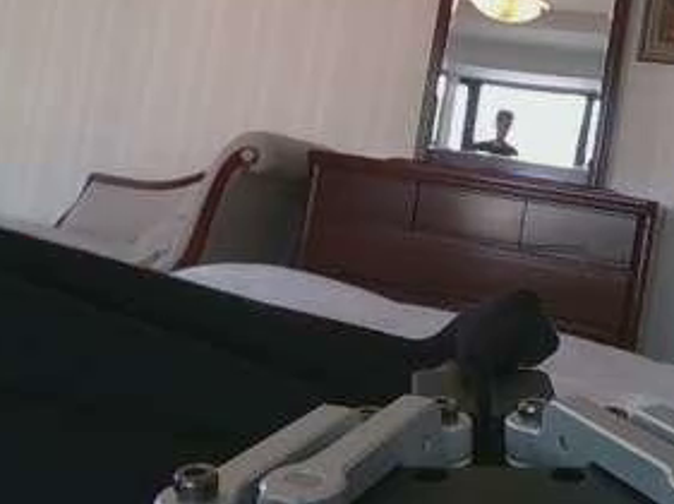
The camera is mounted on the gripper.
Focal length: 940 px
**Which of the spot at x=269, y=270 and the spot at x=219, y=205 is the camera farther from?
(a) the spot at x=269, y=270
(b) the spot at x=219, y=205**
(b)

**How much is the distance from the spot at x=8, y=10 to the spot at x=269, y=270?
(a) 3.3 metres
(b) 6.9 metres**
(a)

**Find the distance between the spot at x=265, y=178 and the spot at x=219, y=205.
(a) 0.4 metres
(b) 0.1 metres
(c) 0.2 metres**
(c)

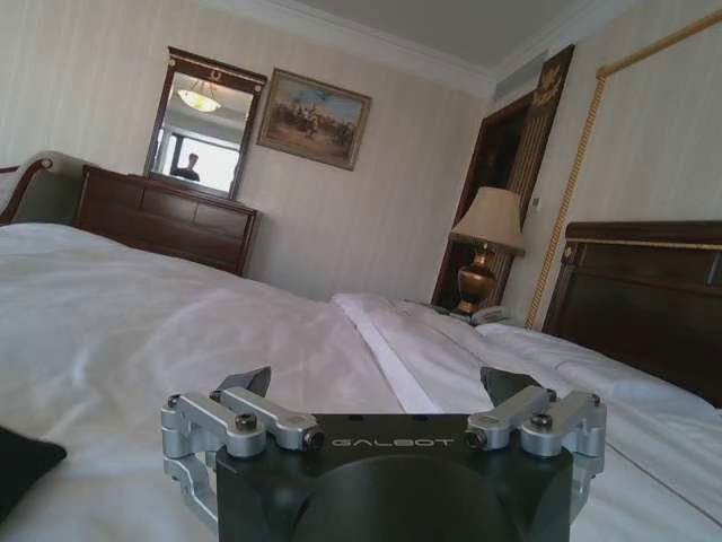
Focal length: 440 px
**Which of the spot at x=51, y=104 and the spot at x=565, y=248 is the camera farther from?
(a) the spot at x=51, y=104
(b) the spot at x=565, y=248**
(a)

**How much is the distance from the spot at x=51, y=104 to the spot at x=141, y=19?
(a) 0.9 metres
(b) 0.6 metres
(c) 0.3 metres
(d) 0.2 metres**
(a)

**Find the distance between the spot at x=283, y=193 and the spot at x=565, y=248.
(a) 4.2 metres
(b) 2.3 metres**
(b)

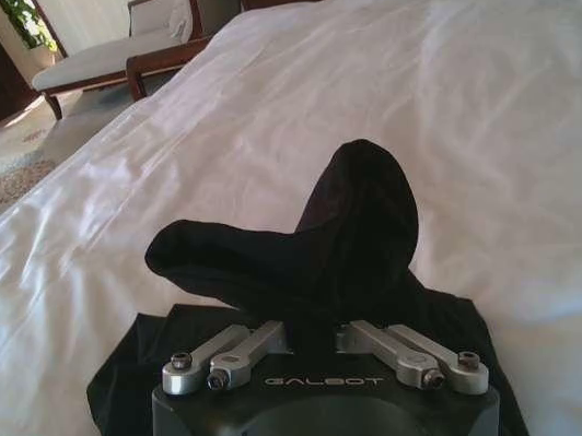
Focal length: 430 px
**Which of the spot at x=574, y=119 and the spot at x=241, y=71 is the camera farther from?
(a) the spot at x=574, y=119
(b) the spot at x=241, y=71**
(b)

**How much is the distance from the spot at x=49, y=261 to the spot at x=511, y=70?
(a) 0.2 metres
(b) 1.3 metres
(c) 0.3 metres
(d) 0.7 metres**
(d)

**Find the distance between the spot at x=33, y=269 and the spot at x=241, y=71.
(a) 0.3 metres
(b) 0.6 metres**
(b)

